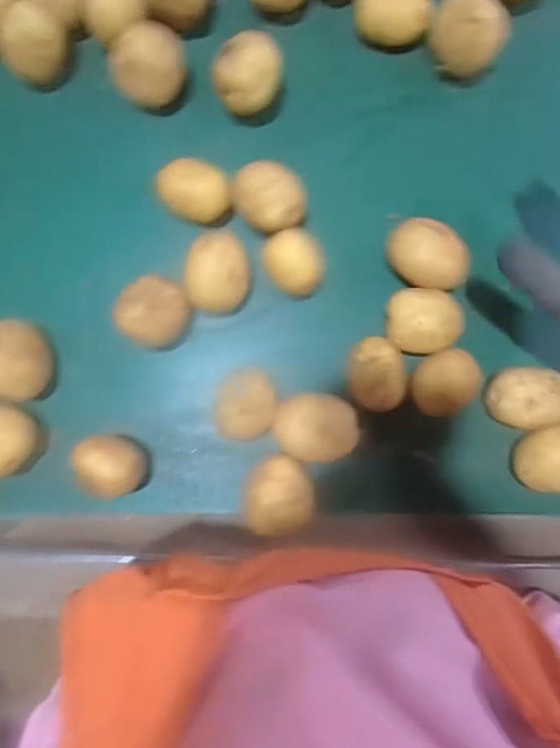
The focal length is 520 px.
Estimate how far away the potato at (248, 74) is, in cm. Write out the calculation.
Endpoints: (248, 30), (247, 118)
Physical size ≈ 7.0 cm
Apparent size = √((248 − 247)² + (118 − 30)²) = 88 px
Distance from the camera = focal length × physical size / apparent size = 520 × 7.0 / 88 = 41.4 cm
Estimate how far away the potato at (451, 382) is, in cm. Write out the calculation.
Endpoints: (411, 382), (482, 382)
Physical size ≈ 5.5 cm
Apparent size = 482 − 411 = 71 px
Distance from the camera = focal length × physical size / apparent size = 520 × 5.5 / 71 = 40.3 cm
